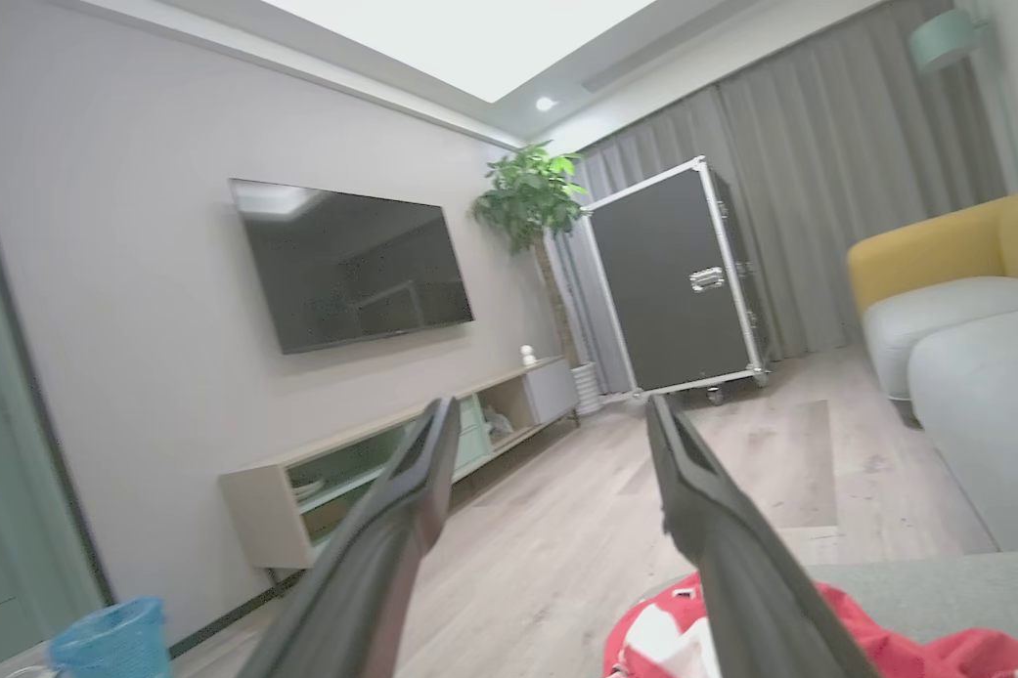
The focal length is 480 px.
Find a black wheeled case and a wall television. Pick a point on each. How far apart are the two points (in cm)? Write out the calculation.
Black wheeled case: pixel (676, 283), depth ~ 263.2 cm
Wall television: pixel (353, 265), depth ~ 225.3 cm
Offset in the image plane ~ 162.3 cm
Depth offset = 263.2 - 225.3 = 37.9 cm
Straight-line distance = sqrt(offset in the image plane**2 + depth offset**2) = sqrt(162.3**2 + 37.9**2) = 166.7 cm
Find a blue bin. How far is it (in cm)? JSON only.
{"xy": [114, 650], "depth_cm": 120.3}
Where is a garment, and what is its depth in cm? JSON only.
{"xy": [902, 654], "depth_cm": 22.8}
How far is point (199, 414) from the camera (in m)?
1.670
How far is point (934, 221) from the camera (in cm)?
230.8
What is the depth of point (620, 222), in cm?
269.5
